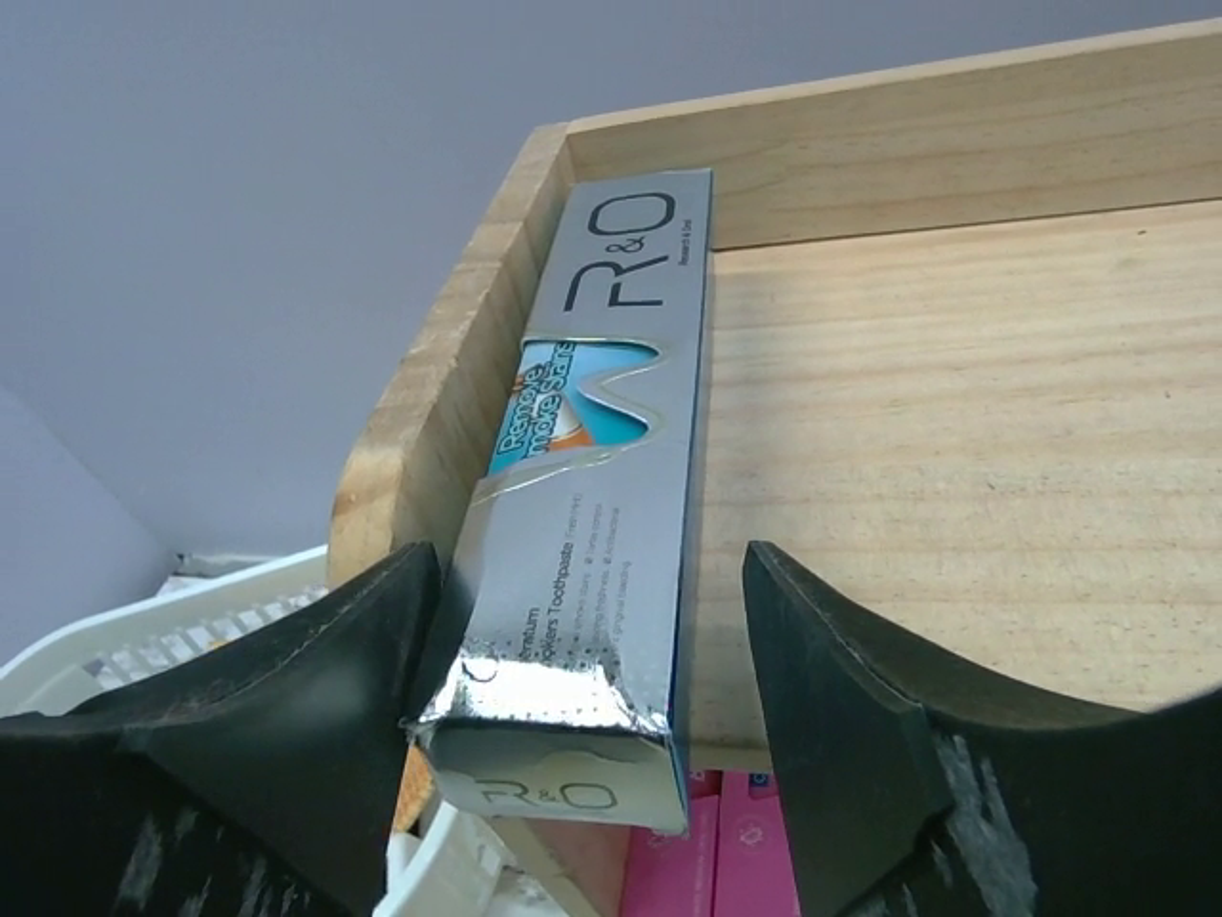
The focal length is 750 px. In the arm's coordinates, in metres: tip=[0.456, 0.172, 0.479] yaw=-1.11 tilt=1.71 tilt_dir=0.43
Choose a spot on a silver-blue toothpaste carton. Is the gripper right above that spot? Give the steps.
Silver-blue toothpaste carton: at (604, 459)
Spot straight below the gripper: (585, 561)
Gap right in the picture ≈ 0.007 m
Gap up in the picture ≈ 0.016 m
Picture right, in the arm's axes = (cos(yaw), sin(yaw)) = (cos(-1.11), sin(-1.11)) = (0.445, -0.896)
Picture up, in the arm's axes = (-sin(yaw), cos(yaw)) = (0.896, 0.445)
Move = gap right * picture right + gap up * picture up = 0.007 * (0.445, -0.896) + 0.016 * (0.896, 0.445) = (0.017, 0.001) m
New position = tip + move = (0.456, 0.172) + (0.017, 0.001) = (0.473, 0.173) m
Length of the move = sqrt(0.017^2 + 0.001^2) = 0.017 m
Lined up (within 0.02 m)? 0.017 < 0.02, so yes
